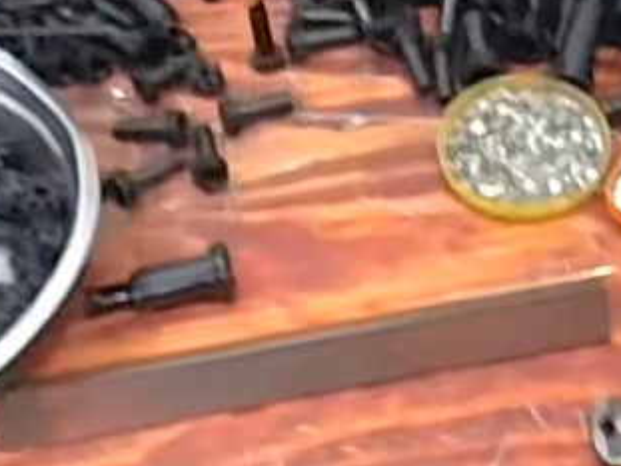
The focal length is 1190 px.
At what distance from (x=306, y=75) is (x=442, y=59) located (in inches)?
2.89

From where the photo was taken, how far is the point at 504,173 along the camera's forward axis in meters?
0.577

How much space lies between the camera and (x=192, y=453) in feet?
1.692

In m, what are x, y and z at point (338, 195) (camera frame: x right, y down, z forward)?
(0.014, -0.019, 0.587)

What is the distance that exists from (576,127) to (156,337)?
0.228m

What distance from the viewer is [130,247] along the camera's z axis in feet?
1.892

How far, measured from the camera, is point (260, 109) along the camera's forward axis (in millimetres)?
625

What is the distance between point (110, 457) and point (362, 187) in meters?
0.176

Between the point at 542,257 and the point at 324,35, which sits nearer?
the point at 542,257

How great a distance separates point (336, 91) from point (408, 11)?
6.0 cm

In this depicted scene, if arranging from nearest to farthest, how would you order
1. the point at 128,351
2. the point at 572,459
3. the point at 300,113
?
the point at 572,459
the point at 128,351
the point at 300,113

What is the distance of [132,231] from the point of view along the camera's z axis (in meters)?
0.586

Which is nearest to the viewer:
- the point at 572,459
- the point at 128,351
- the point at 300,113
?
the point at 572,459

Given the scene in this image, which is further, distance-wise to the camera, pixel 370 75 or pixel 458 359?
pixel 370 75

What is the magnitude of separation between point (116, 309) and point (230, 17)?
0.198m

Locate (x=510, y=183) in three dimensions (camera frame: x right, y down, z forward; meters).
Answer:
(0.098, -0.024, 0.574)

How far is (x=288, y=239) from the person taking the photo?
1.882 ft

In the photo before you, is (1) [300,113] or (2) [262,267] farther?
(1) [300,113]

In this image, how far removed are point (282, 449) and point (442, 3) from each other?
10.33 inches

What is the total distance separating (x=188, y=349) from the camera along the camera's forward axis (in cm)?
54.1

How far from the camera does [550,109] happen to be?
0.592 metres

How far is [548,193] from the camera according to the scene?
568 mm

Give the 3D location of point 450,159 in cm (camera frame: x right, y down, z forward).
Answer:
(6.9, -3.7, 58.4)
